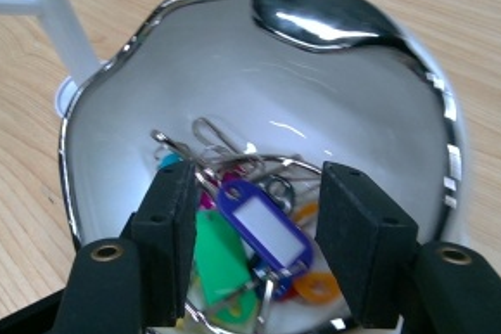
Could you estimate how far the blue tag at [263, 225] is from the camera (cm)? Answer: Approximately 14.6 cm.
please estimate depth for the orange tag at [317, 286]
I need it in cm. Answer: Approximately 14.8 cm.
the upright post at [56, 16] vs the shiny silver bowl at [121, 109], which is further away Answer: The upright post.
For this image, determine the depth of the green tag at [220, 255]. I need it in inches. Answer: Approximately 5.9 in.
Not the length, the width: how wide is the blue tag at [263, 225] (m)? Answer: Approximately 0.018 m.
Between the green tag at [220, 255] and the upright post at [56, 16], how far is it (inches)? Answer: Approximately 5.8 in.
